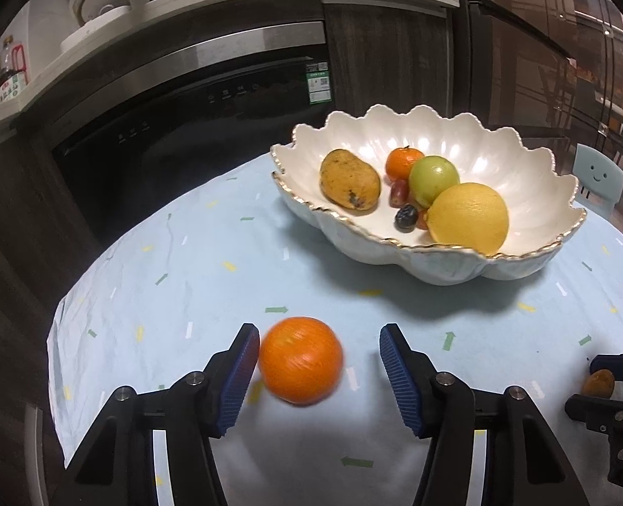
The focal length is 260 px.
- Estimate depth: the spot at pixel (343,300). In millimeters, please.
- 173 mm.
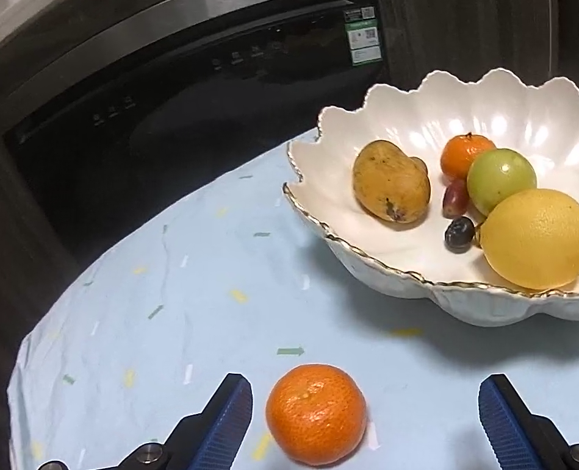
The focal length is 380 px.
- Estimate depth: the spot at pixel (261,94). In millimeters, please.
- 506 mm.
